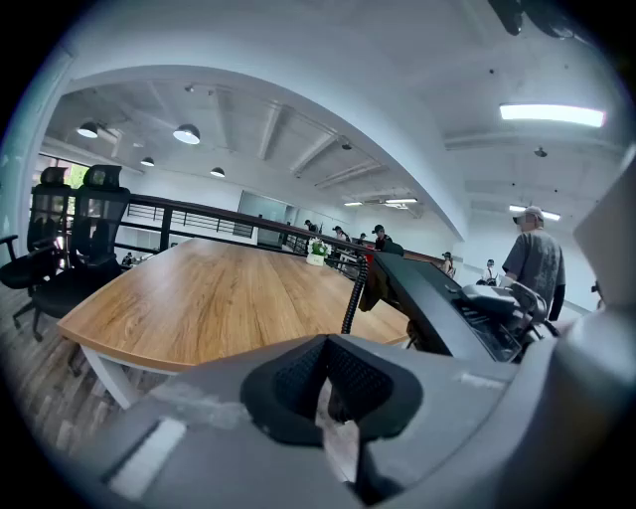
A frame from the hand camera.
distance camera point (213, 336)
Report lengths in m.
Approximately 0.23 m.
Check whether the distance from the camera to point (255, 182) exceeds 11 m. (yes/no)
No.
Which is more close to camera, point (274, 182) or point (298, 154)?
Point (298, 154) is closer to the camera.
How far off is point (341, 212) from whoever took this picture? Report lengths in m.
That's 5.62 m.
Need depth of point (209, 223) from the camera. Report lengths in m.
Looks like 4.28 m.
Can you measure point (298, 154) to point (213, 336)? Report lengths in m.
Roughly 4.91 m in a straight line.
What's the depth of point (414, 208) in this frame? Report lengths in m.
Its depth is about 4.60 m.
